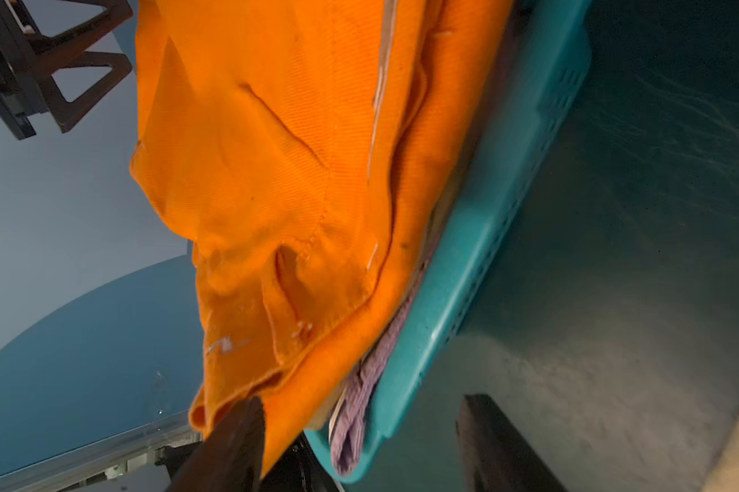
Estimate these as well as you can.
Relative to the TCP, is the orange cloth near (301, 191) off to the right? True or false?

false

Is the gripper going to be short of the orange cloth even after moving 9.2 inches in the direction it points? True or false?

false

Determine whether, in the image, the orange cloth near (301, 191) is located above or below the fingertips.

above

